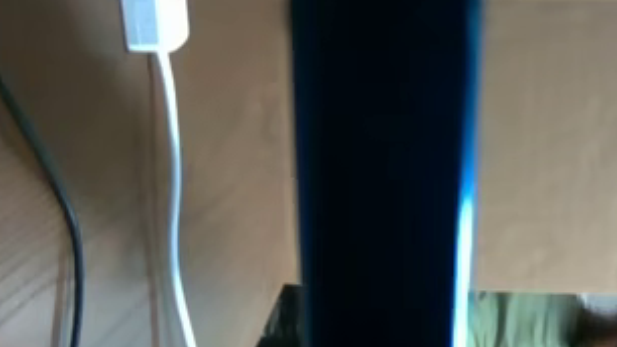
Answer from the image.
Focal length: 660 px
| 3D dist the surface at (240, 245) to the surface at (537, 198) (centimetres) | 42.3 |
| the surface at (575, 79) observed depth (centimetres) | 82.3 |
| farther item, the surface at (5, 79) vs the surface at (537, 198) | surface at (537, 198) |
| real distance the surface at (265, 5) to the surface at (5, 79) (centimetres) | 52.6 |
